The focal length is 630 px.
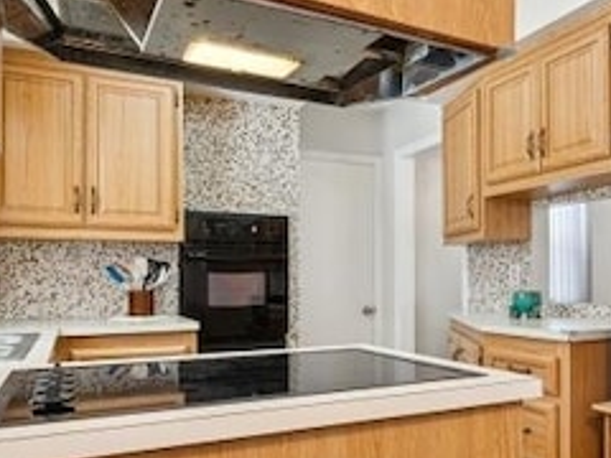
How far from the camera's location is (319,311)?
4842 millimetres

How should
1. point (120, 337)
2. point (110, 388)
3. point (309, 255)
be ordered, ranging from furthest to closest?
point (309, 255), point (120, 337), point (110, 388)

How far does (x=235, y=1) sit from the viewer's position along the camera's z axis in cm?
109

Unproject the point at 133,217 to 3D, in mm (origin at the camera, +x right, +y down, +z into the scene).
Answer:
(-844, -23, 3450)

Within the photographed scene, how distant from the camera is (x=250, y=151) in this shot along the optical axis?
166 inches

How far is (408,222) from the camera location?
4.90m

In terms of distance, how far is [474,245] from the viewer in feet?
12.1

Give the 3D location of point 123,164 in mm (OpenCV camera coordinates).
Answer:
(-884, -292, 3465)

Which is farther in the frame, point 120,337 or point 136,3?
point 120,337

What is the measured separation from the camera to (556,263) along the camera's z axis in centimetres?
301

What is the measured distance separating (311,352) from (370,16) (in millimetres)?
724

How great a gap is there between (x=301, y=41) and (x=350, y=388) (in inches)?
26.0

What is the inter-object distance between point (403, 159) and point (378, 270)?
2.93 feet

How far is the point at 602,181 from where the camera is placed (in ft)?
8.68

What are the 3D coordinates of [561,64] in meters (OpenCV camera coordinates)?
(1.05, -0.65, 2.53)

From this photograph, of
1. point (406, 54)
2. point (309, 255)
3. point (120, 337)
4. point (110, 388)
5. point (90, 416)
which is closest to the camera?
point (90, 416)

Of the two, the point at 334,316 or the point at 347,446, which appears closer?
the point at 347,446

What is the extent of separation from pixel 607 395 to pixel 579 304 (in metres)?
0.77

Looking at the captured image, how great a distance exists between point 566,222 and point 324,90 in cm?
190

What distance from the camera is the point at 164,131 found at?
3538 mm

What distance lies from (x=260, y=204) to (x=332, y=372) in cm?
311

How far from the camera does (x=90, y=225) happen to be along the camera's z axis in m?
3.37

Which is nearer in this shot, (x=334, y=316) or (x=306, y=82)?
(x=306, y=82)
